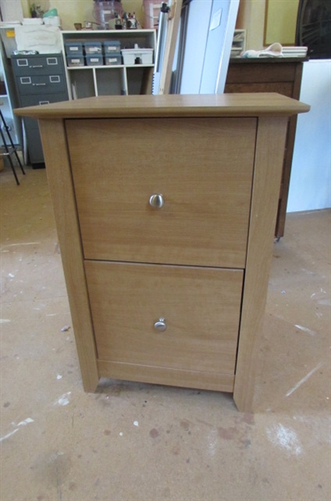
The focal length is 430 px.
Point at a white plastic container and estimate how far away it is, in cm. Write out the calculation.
Position in the image: (137, 56)
Opposite edges: (122, 56), (152, 56)
Size in the image = 152 - 122 = 30 px
Actual size ≈ 27.0 cm
Depth = focal length · actual size / size in the image = 430 · 27.0 / 30 = 387.0 cm
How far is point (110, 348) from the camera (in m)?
1.50
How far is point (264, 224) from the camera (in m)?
1.27
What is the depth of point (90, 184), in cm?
129.1
